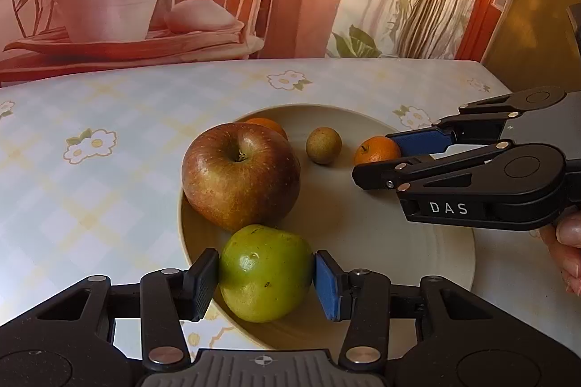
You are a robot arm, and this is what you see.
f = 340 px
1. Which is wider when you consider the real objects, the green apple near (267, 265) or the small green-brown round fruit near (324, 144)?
the green apple
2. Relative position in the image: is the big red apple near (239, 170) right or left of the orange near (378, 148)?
left
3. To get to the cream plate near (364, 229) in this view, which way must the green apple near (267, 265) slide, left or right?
right
